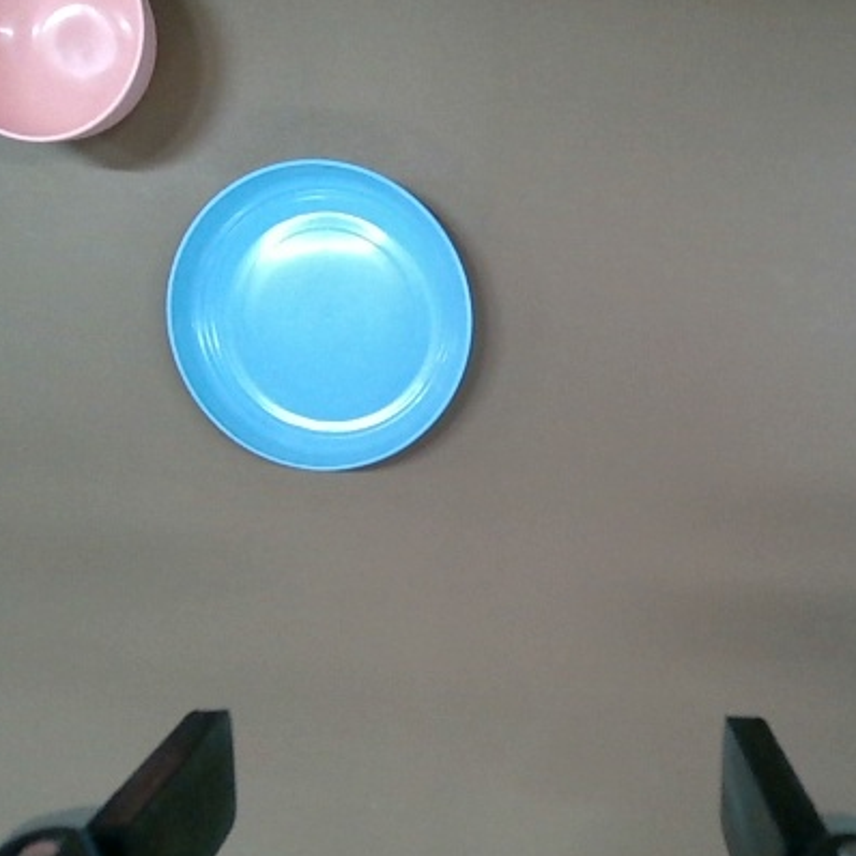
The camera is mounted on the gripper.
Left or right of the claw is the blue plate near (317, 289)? left
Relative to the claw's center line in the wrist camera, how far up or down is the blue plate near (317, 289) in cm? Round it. up 11 cm
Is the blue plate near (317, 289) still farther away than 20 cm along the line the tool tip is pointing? yes
